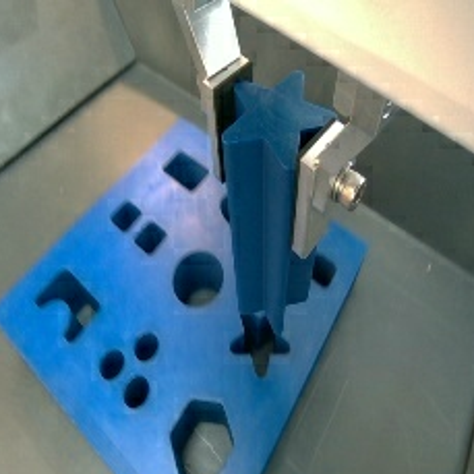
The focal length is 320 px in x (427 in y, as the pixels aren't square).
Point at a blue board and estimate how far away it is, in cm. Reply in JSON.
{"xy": [131, 321], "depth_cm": 25.4}
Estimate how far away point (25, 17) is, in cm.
40.2
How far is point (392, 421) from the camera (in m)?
0.272
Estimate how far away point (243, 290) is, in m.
0.165
